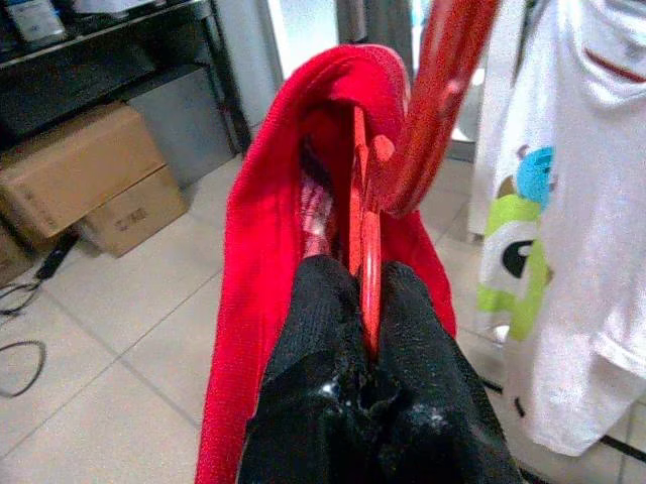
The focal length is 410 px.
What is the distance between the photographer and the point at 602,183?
0.40 metres

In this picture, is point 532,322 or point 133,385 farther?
point 133,385

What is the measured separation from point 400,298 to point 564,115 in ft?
1.53

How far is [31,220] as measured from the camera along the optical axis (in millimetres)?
1233

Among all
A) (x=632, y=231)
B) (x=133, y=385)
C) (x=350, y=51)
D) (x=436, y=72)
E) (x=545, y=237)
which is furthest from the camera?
(x=133, y=385)

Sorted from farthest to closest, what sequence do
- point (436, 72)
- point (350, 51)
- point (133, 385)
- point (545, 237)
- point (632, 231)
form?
1. point (133, 385)
2. point (545, 237)
3. point (632, 231)
4. point (350, 51)
5. point (436, 72)

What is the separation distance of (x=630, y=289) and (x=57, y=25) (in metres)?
1.52

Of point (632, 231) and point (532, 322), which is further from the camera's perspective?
point (532, 322)

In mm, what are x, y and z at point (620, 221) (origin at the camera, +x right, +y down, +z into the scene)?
(282, -14, 376)

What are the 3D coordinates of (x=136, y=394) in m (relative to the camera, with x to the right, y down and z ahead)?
(-0.450, 0.390, 1.001)

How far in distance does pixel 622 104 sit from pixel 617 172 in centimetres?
6.2

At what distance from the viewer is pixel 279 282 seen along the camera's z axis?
0.14 meters

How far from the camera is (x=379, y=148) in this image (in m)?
0.10

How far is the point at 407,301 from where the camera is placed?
0.07m

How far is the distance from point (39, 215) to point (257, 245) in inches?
54.53

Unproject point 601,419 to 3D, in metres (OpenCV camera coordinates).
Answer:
(0.371, 0.241, 0.530)

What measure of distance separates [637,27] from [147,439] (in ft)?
3.50

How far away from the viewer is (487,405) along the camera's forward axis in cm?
6.1

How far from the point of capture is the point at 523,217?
1.921 ft

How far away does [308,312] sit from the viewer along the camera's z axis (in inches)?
2.77

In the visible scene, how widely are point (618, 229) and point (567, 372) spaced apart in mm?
233

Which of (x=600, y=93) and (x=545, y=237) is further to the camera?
(x=545, y=237)

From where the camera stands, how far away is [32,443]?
0.96 meters
